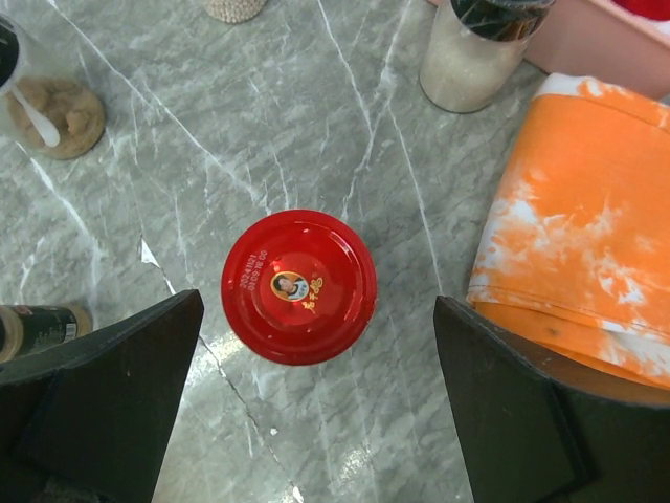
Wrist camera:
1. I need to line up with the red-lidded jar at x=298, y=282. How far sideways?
left 0.009 meters
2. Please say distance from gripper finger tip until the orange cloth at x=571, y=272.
0.199 meters
